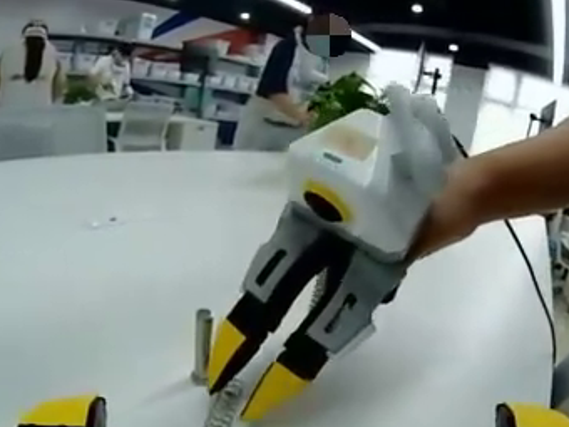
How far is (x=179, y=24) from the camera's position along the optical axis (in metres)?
4.889

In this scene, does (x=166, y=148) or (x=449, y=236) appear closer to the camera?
(x=449, y=236)

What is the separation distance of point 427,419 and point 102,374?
0.237 m

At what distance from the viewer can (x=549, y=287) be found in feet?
1.654

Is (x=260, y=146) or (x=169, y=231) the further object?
(x=260, y=146)

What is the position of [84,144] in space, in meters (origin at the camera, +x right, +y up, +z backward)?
(-0.661, 0.235, -1.023)

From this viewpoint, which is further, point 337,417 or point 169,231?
point 169,231

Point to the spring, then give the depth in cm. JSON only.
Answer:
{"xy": [220, 416], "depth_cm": 18.9}

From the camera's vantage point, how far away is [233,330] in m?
0.202

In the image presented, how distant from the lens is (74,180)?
68.1 cm

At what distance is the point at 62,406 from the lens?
0.075m

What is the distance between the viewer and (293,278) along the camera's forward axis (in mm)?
211

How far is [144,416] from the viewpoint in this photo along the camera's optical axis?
183mm

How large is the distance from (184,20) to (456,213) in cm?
588.5

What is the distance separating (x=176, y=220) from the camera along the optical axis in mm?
539

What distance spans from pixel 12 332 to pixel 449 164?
0.330 meters

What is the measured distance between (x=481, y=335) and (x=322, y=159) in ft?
1.019

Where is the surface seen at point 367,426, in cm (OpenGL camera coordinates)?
(5.4, -14.3, -20.3)
